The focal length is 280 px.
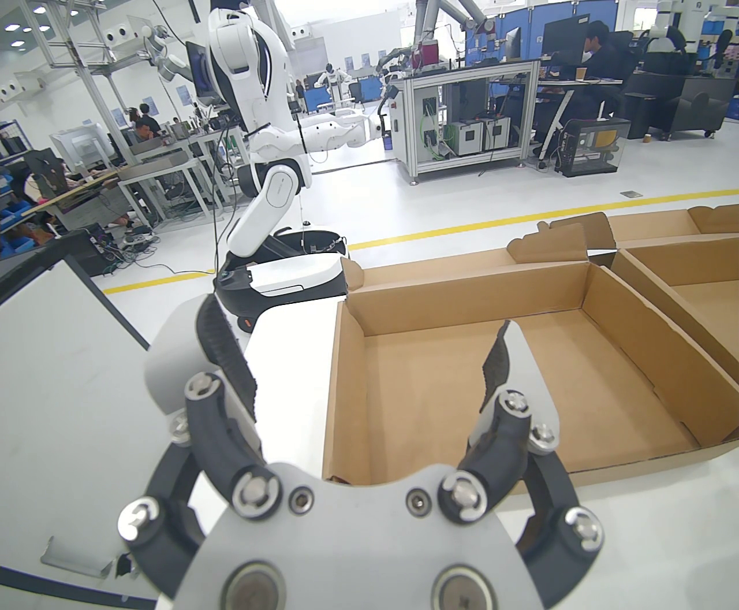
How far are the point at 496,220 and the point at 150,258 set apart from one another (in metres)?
3.242

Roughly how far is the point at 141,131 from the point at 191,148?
0.912 meters

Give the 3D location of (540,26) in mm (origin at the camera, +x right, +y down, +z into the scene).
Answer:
(1687, -2644, 2302)

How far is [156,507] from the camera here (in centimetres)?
6.1

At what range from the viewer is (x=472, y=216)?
220.3 cm

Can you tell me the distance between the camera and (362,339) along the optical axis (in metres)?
0.365

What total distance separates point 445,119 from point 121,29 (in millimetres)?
4012

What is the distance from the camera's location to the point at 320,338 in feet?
1.342

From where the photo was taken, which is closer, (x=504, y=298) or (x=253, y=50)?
(x=504, y=298)

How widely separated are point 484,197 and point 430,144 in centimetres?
91.1

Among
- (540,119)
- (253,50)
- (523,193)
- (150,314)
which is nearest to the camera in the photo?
(253,50)

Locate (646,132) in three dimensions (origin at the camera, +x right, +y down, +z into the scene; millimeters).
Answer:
(3532, -2178, 3030)

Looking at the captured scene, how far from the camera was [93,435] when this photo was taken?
385mm

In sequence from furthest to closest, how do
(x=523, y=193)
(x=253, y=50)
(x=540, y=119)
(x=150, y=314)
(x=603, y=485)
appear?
(x=540, y=119)
(x=523, y=193)
(x=150, y=314)
(x=253, y=50)
(x=603, y=485)

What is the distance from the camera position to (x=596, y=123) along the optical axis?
7.353 feet

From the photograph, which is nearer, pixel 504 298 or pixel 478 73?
pixel 504 298

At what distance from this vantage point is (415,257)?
190.9 centimetres

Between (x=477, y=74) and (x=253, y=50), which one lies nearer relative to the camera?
(x=253, y=50)

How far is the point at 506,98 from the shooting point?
2.802m

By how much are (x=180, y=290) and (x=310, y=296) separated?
4.616 feet

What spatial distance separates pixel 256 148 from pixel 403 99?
2.193 m

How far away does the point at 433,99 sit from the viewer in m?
2.574

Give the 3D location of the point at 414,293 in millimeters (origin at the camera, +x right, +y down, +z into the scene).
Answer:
(70, -21, 360)
